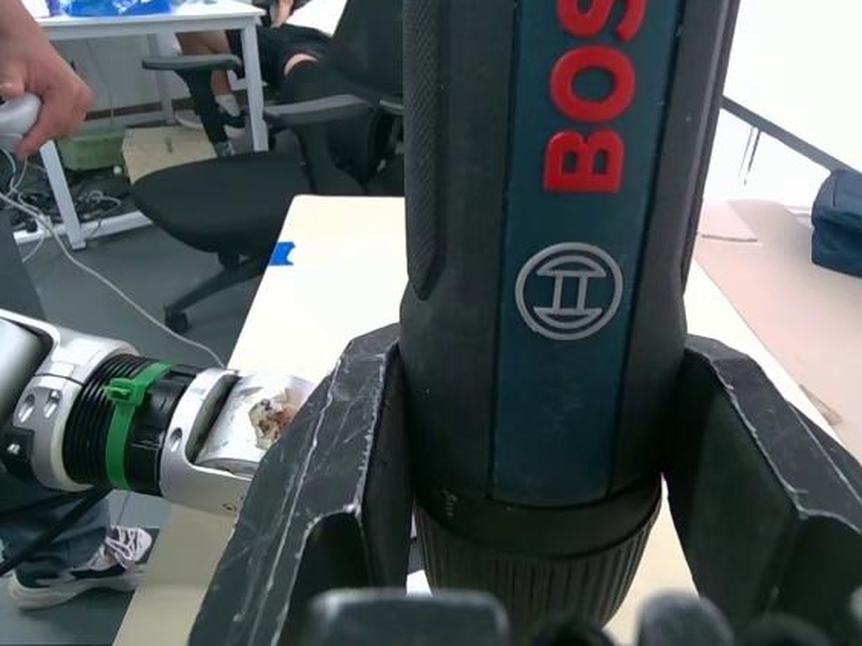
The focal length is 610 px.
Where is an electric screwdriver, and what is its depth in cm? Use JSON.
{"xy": [559, 118], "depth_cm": 6.0}
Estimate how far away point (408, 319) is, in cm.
7.4
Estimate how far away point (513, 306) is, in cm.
6.6
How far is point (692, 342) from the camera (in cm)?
8.1
